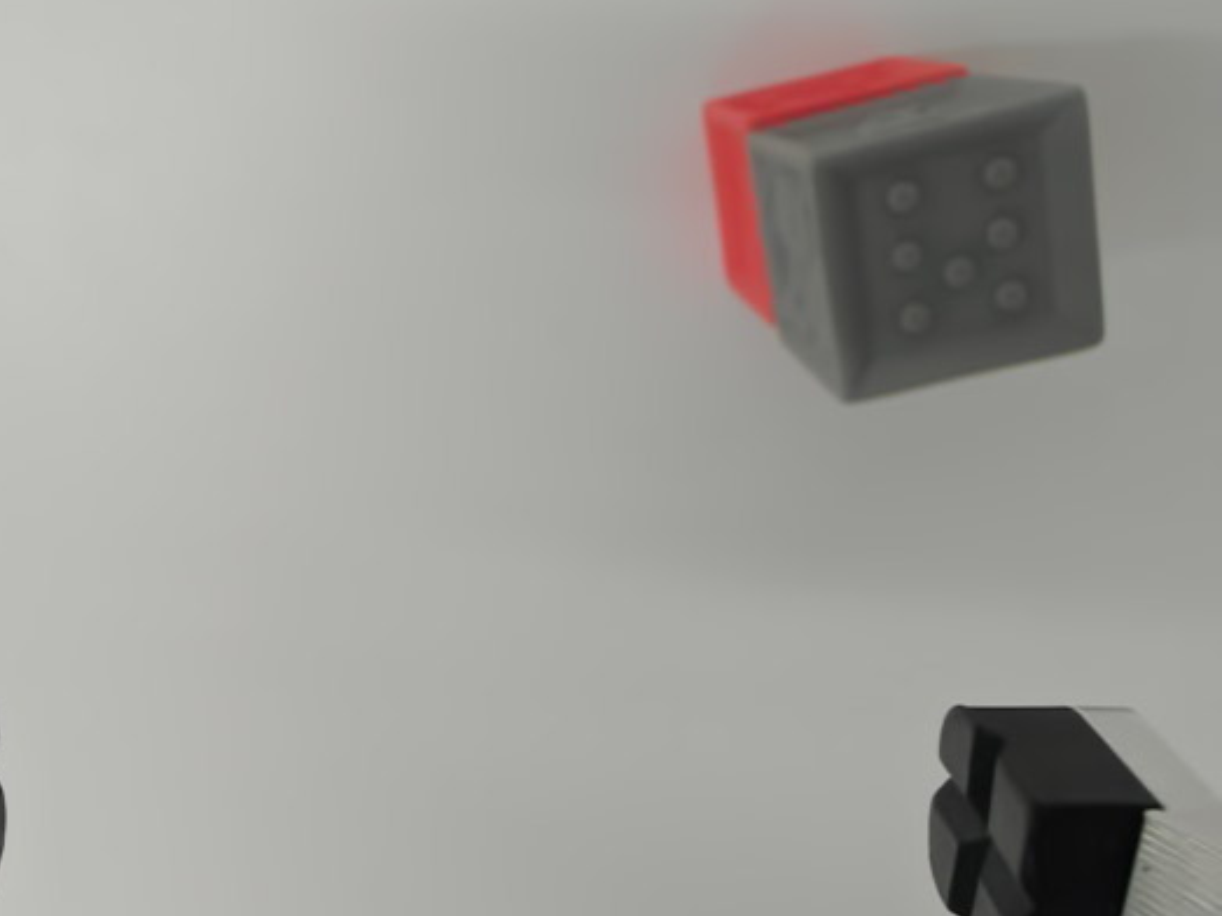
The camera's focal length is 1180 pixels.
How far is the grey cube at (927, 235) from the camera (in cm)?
25.2
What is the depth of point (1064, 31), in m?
0.331
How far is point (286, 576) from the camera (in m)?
0.375
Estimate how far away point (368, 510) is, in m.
0.369
